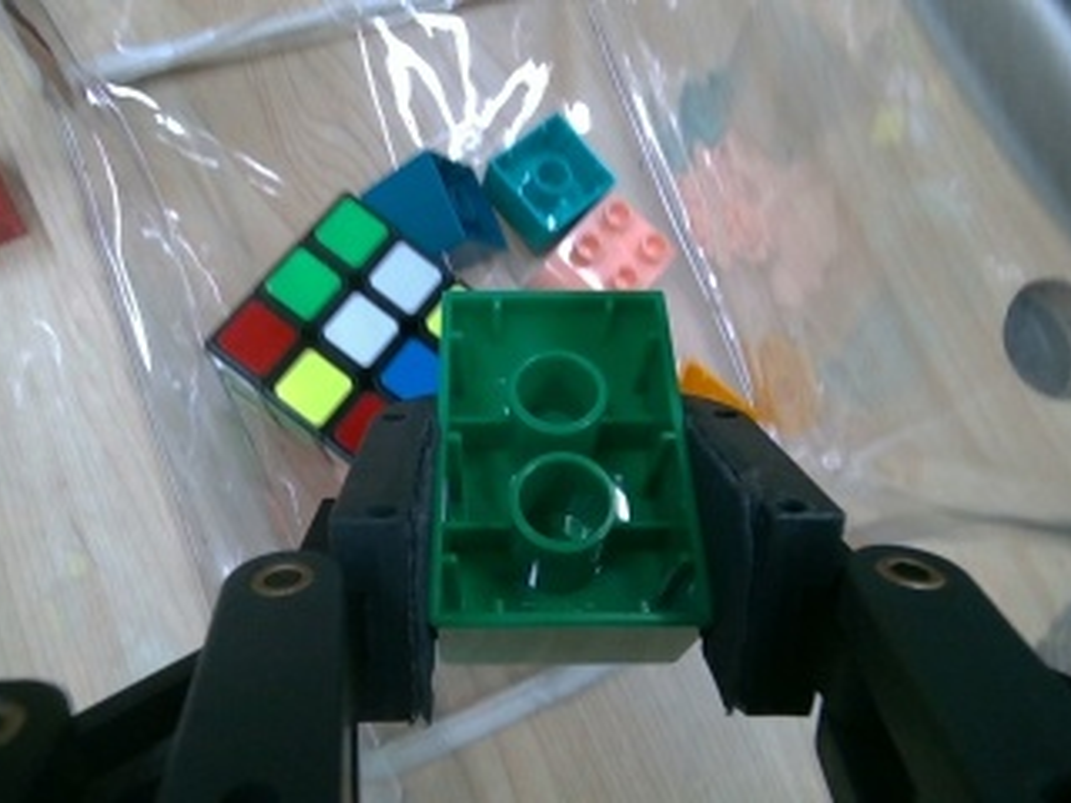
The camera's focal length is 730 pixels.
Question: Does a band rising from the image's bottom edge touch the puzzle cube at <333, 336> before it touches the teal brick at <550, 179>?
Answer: yes

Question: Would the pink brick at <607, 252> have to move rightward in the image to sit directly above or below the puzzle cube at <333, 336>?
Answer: no

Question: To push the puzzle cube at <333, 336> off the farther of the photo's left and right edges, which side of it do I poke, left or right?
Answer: left

